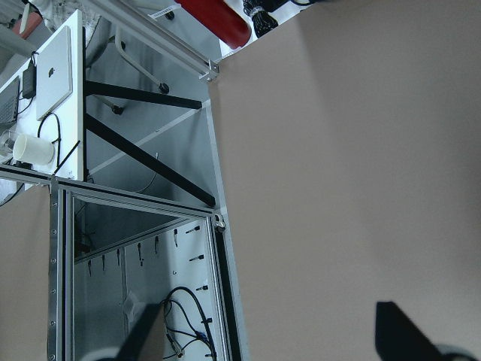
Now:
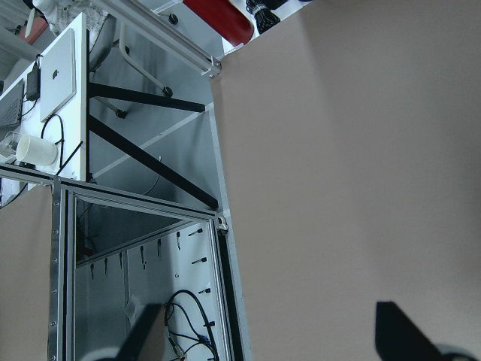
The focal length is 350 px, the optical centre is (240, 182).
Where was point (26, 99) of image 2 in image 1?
[22, 97]
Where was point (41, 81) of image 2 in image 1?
[37, 79]
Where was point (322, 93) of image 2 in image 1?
[318, 99]
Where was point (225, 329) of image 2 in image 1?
[222, 326]
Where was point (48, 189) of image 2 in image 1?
[46, 189]
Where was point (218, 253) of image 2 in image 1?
[215, 250]
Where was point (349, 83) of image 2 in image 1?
[346, 89]
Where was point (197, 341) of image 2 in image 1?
[194, 337]
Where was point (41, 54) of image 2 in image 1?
[37, 51]
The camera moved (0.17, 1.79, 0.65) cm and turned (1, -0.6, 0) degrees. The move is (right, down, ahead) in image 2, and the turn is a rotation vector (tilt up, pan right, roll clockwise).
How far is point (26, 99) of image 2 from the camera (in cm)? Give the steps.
Match in image 1: (22, 97)
Lens distortion: small
Without the rotation = (22, 97) rotated by (-1, 0.6, 0) degrees = (28, 104)
Disparity in y = 104 - 99 = 5 px, too small to triangulate
Estimated depth ~ 140.3 cm
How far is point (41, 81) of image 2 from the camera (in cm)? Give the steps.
Match in image 1: (37, 79)
Lens distortion: small
Without the rotation = (37, 79) rotated by (-1, 0.6, 0) degrees = (43, 86)
Disparity in y = 86 - 81 = 5 px, too small to triangulate
Estimated depth ~ 133.6 cm
